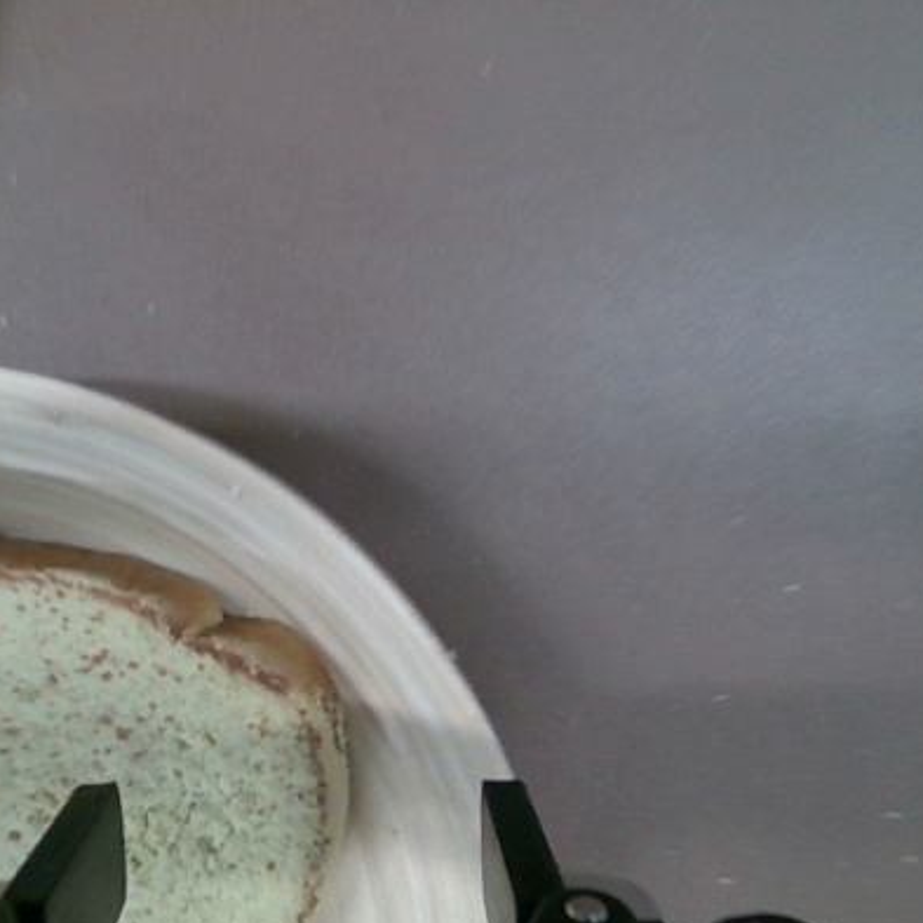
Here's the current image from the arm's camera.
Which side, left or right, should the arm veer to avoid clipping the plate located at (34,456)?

Right

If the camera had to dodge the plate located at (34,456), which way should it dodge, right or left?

Right

